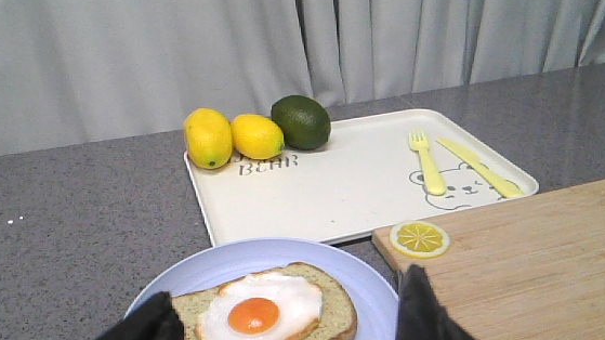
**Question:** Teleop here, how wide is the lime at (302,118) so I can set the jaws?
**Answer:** approx. 6.1 cm

